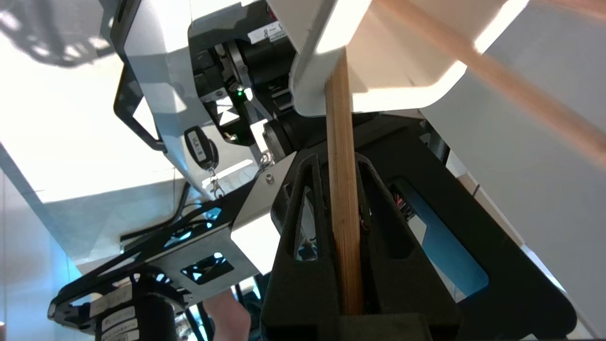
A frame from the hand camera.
I'd like the distance from the camera to the spot at 364,141.
approx. 15.2 in
please estimate depth for the spot at 156,74
approx. 17.8 in
Where along the depth axis is the spot at 455,212, counting from the camera?
approx. 12.3 in
How much larger is the depth of the spot at 88,46 than that of the spot at 155,75?
approx. 5.8 in
Calculate the distance from the spot at 88,46 to the spot at 157,73.
approx. 10.9 in
what depth is the spot at 157,73 at
approx. 17.7 in
Depth reading at the spot at 188,57?
approx. 17.4 in
Distance, the spot at 364,141 to the spot at 155,75?
approx. 12.6 in
